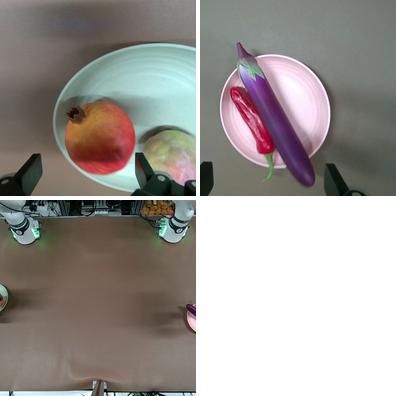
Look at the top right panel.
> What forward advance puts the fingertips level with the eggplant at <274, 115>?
13.4 cm
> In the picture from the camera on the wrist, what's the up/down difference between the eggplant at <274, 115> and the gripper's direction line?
3.1 cm up
